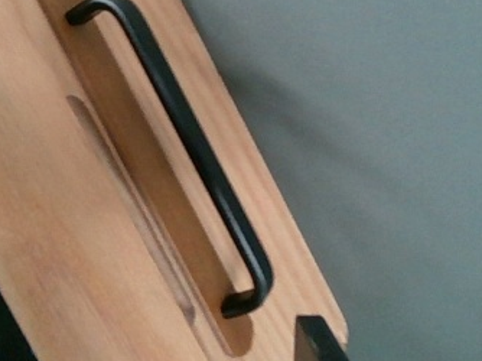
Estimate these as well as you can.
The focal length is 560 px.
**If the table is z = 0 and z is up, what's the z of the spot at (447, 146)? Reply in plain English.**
Relative to the table, the height of the spot at (447, 146) is 0.0 centimetres.

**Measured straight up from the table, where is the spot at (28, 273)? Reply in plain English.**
The spot at (28, 273) is 23.2 centimetres above the table.

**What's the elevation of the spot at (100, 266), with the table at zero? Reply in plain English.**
Measured up from the table, the spot at (100, 266) is at 20.0 centimetres.

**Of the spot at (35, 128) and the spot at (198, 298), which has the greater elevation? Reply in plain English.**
Of the spot at (35, 128) and the spot at (198, 298), the spot at (35, 128) is higher.

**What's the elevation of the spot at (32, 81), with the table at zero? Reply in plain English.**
Measured up from the table, the spot at (32, 81) is at 18.4 centimetres.

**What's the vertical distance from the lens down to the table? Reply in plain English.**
The camera is 35.1 centimetres above the table.

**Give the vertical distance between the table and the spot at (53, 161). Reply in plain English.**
Relative to the table, the height of the spot at (53, 161) is 19.5 centimetres.

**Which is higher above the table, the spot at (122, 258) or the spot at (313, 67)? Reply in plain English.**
The one that's higher is the spot at (122, 258).

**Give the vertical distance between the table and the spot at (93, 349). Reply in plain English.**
Measured up from the table, the spot at (93, 349) is at 22.3 centimetres.

